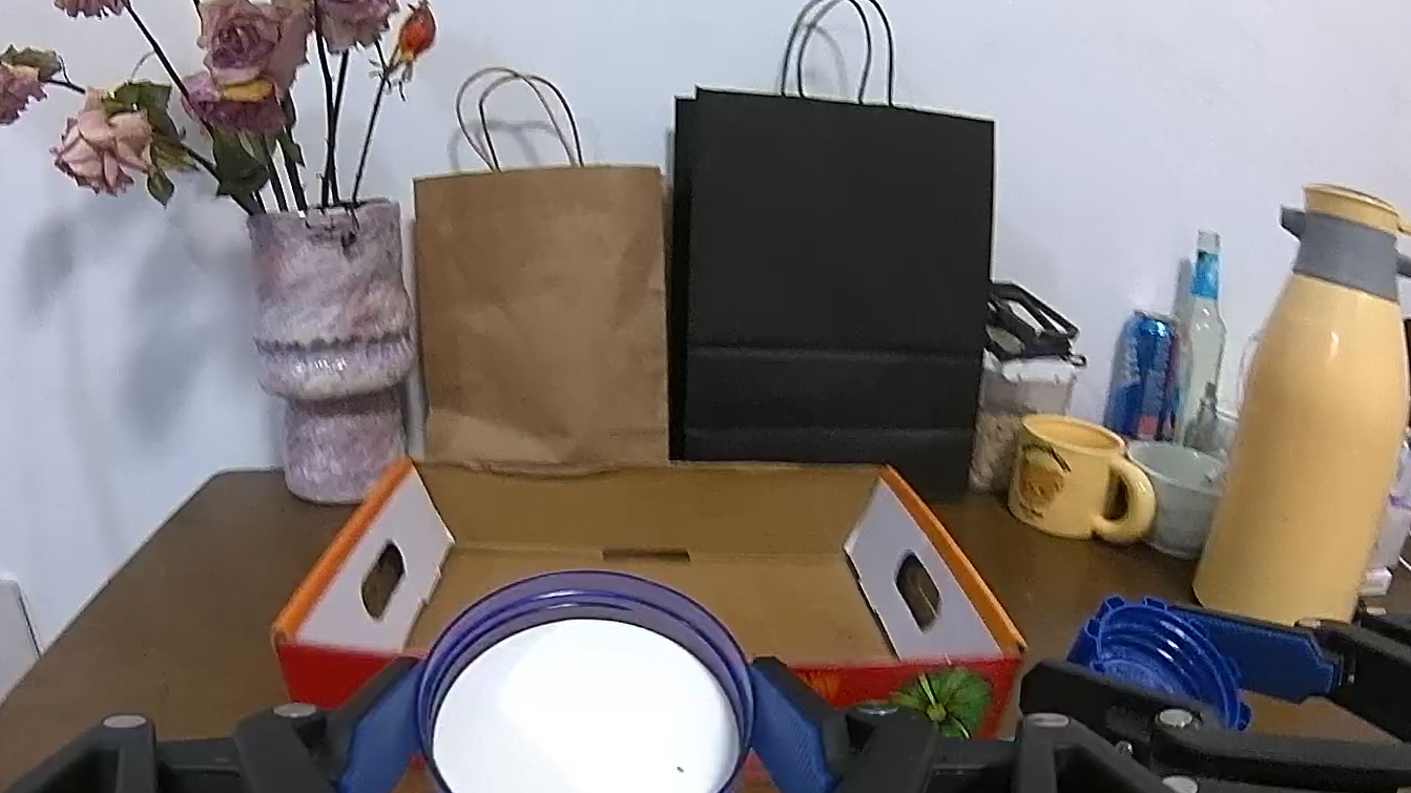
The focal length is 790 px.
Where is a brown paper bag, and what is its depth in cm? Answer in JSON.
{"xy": [538, 265], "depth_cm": 61.3}
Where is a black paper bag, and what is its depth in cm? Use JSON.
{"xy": [830, 232], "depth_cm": 55.8}
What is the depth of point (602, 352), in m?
0.62
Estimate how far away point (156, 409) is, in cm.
70.9
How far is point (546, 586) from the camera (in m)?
0.17
